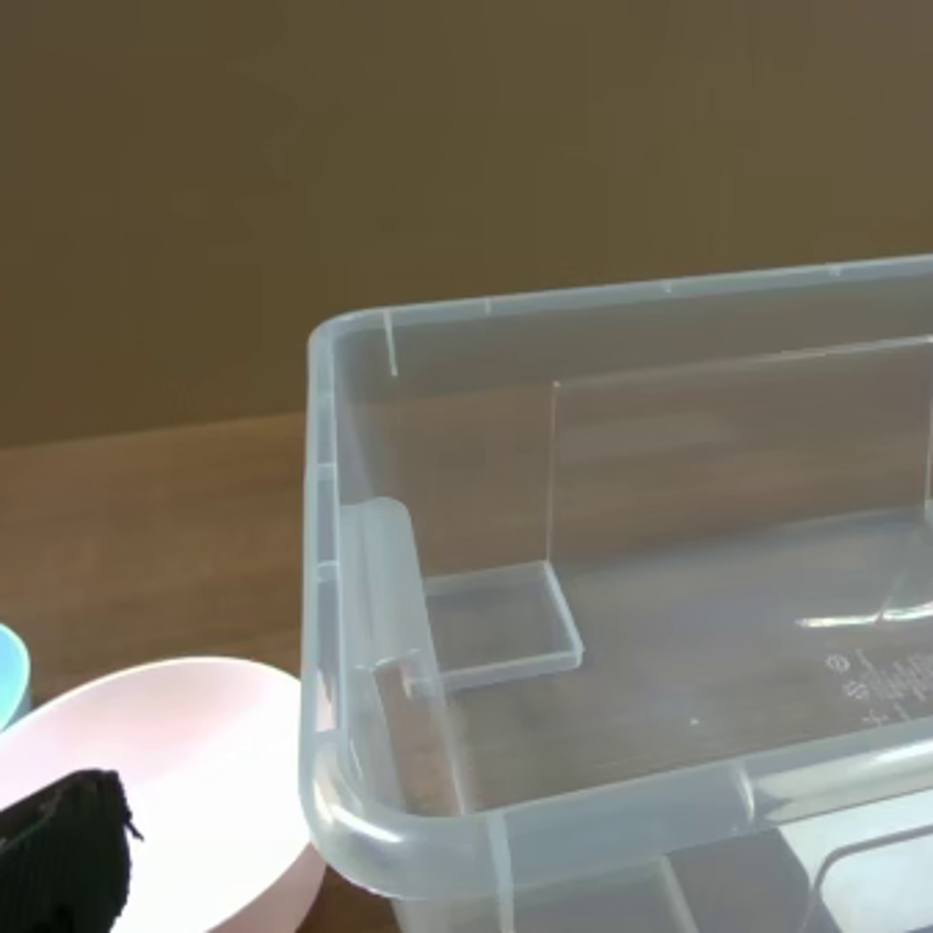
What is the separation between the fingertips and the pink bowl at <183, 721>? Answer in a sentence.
The Euclidean distance from the gripper fingertips to the pink bowl is 25.6 cm.

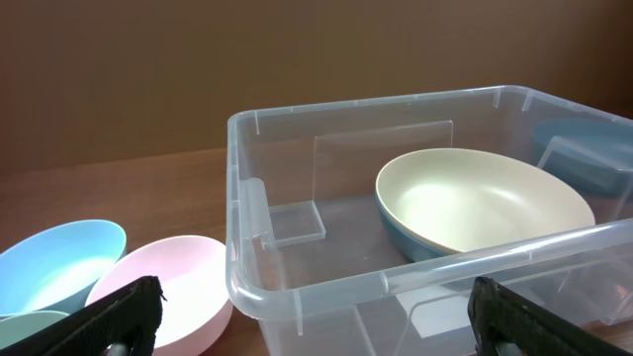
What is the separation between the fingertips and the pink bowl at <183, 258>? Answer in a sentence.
The Euclidean distance from the gripper fingertips to the pink bowl at <183, 258> is 25.6 cm.

